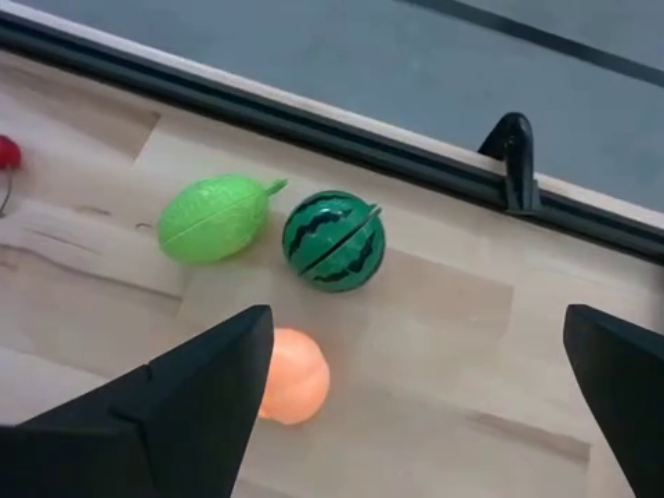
For my lab report, what is the width of the striped watermelon ball at (334, 238)?
(A) 5.9 cm
(B) 9.3 cm
(C) 14.6 cm
A

How far do you reckon the light green fruit at (216, 219) is from the peach-coloured ball at (289, 376)?
(A) 10.0 cm
(B) 2.7 cm
(C) 5.2 cm
A

Please tell me the depth of the striped watermelon ball at (334, 238) as seen from the camera.
(A) 25.0 cm
(B) 15.1 cm
A

